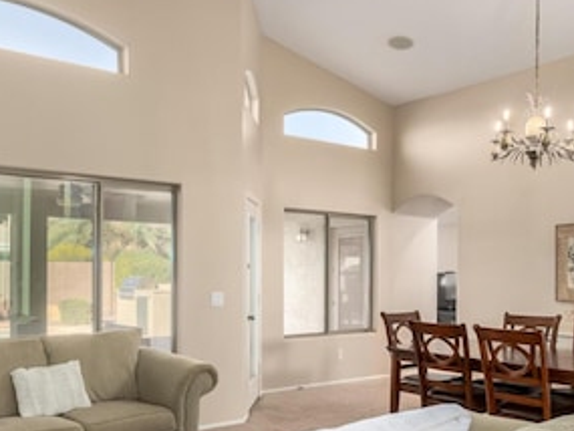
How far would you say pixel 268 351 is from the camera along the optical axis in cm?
680

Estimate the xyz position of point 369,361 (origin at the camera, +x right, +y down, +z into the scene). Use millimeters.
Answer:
(1020, 1844, 7731)

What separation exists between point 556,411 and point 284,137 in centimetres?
415

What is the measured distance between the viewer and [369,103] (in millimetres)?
7971

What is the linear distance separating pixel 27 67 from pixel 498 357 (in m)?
3.80

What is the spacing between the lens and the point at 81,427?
3357 mm

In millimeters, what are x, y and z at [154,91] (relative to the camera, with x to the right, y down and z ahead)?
(-1072, -974, 5021)

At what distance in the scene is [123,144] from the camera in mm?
4846

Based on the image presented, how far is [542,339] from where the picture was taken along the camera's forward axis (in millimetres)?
3719

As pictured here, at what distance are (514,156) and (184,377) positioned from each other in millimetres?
4412

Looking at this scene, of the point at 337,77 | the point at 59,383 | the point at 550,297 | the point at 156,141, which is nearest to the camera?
the point at 59,383

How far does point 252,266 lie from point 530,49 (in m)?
3.45

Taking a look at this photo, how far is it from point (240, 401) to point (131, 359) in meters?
1.46

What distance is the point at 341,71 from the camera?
749 centimetres

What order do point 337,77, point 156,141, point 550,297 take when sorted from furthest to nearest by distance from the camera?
point 337,77, point 550,297, point 156,141

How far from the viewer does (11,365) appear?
3662 millimetres

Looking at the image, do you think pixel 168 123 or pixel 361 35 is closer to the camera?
pixel 168 123

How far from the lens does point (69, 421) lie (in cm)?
338

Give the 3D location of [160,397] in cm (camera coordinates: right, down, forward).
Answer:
(-82, 118, 388)

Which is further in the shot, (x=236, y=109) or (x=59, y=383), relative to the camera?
(x=236, y=109)

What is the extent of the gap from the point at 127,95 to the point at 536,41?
3.81 meters

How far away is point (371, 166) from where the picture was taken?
793cm
